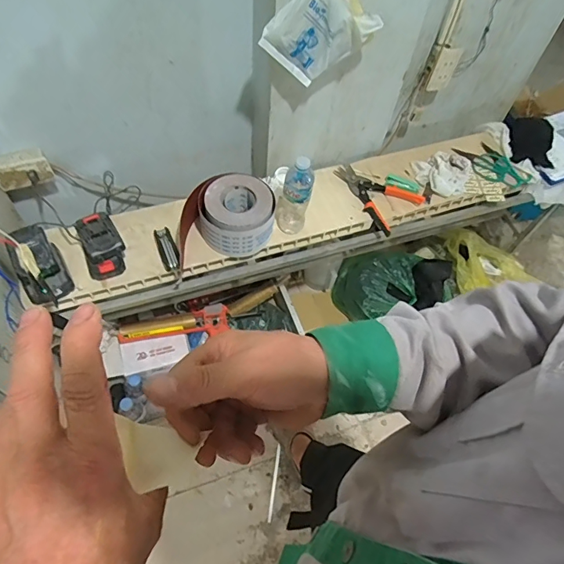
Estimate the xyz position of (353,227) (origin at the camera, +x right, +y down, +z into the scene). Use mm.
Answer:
(181, -140, 1119)

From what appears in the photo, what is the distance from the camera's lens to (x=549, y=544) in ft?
0.642

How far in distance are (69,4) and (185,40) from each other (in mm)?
215

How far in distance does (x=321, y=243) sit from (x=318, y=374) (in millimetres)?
868

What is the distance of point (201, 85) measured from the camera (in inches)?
39.30

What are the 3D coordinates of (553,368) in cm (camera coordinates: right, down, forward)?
(14.1, 4.5, 22.9)

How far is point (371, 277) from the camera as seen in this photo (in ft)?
4.663

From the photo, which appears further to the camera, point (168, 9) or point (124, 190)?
point (124, 190)

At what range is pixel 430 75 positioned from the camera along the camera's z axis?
1.197 metres

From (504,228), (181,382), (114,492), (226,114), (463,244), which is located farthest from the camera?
(504,228)

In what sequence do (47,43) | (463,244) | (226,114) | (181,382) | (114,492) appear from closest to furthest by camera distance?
1. (114,492)
2. (181,382)
3. (47,43)
4. (226,114)
5. (463,244)

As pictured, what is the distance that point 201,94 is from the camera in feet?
3.342

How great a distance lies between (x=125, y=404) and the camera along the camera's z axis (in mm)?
1139

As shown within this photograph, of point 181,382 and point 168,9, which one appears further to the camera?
point 168,9

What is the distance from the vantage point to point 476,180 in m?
1.205

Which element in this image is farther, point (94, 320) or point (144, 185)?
point (144, 185)

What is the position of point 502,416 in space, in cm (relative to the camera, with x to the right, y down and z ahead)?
(13.5, 8.3, 27.0)

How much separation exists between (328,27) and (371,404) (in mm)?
756

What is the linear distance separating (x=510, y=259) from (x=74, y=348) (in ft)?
5.316

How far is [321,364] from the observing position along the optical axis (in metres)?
0.295

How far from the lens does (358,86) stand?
1.069 meters

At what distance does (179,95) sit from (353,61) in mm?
398

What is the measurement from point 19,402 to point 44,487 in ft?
0.143
